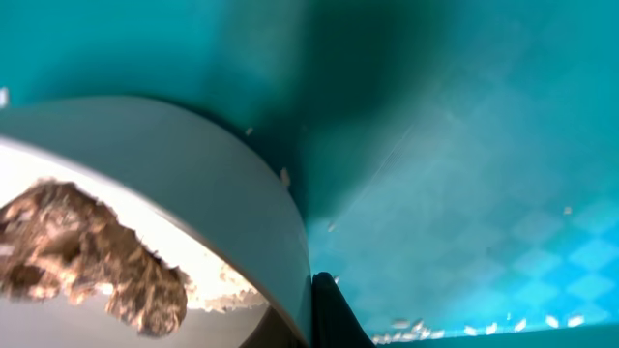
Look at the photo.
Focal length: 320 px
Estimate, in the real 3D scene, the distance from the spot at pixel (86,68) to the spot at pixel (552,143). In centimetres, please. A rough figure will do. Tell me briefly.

Looks like 14 centimetres.

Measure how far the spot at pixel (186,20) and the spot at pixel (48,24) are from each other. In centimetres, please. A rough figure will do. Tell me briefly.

Straight line: 4 centimetres.

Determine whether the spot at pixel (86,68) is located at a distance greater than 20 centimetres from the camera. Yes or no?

no

